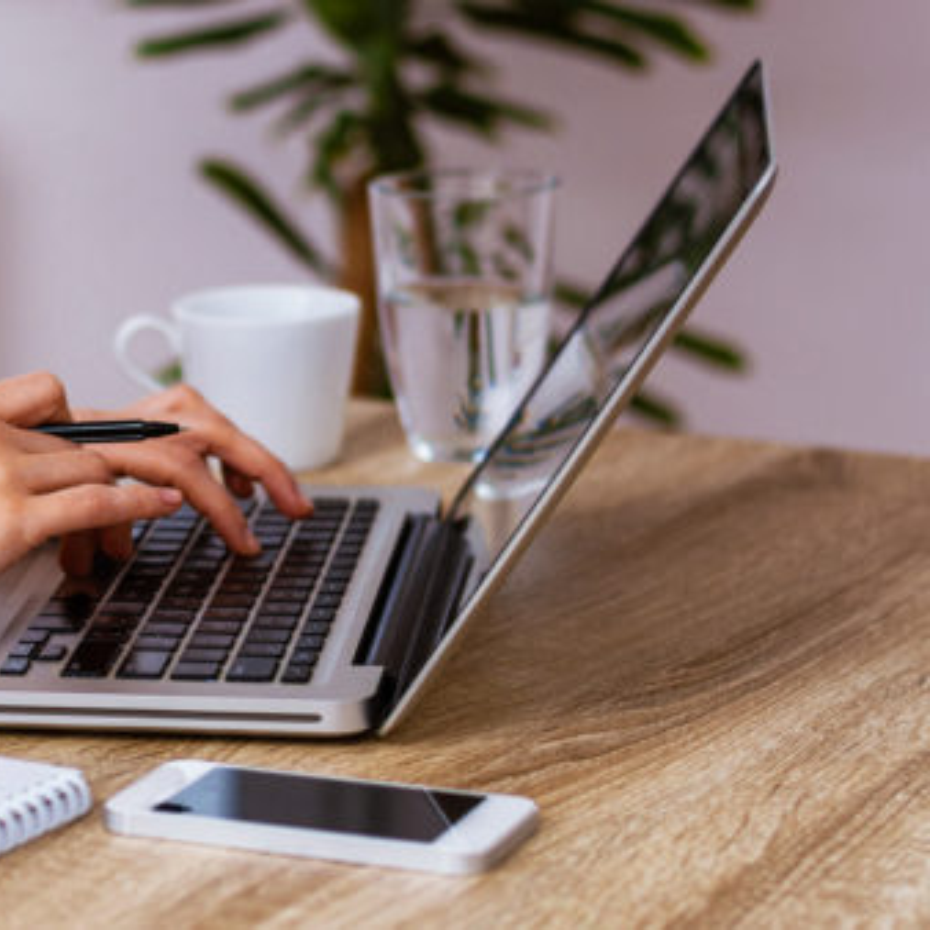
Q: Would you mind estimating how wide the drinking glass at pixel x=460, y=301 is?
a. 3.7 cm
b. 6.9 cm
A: b
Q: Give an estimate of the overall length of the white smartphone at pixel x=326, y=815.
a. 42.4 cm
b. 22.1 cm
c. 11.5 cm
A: c
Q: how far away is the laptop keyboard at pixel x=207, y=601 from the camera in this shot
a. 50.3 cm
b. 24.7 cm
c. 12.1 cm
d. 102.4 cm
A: d
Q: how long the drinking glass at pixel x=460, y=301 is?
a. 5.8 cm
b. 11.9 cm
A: b
